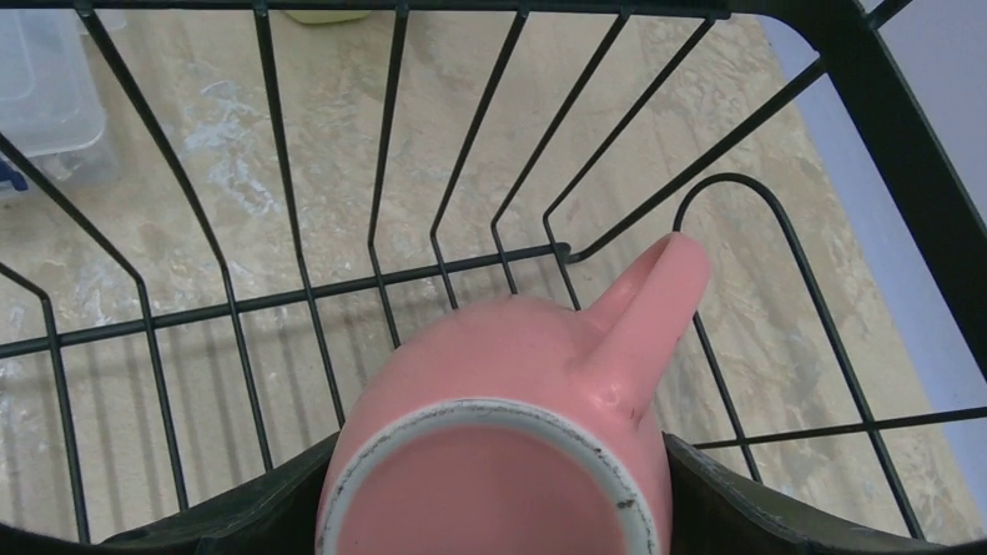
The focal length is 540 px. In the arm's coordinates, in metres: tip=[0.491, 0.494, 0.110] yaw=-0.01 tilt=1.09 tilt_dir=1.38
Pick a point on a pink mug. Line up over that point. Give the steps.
Pink mug: at (497, 499)
Spot straight below the gripper: (507, 439)
Gap right in the image ≈ -0.021 m
Gap up in the image ≈ -0.015 m
Image right, in the arm's axes = (cos(yaw), sin(yaw)) = (cos(-0.01), sin(-0.01)) = (1.000, -0.010)
Image up, in the arm's axes = (-sin(yaw), cos(yaw)) = (0.010, 1.000)
Move = gap right × image right + gap up × image up = -0.021 × (1.000, -0.010) + (-0.015) × (0.010, 1.000) = (-0.021, -0.015) m
Goal = tip + move = (0.491, 0.494) + (-0.021, -0.015) = (0.470, 0.479) m
Length of the move = √((-0.021)² + (-0.015)²) = 0.026 m
Lined up before the move (within 0.02 m)? 0.026 ≥ 0.02, so no
